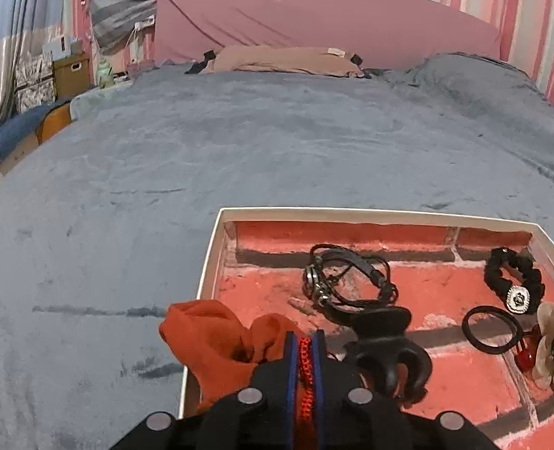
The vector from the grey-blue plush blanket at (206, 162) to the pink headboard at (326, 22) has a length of 135.8 cm.
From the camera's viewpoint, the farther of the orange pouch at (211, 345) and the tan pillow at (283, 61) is the tan pillow.
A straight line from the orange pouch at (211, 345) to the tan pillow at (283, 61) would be 134.4 cm long.
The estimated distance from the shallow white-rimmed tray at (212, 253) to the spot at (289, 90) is 67.6 cm.
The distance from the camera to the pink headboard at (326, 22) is 126.1 cm.
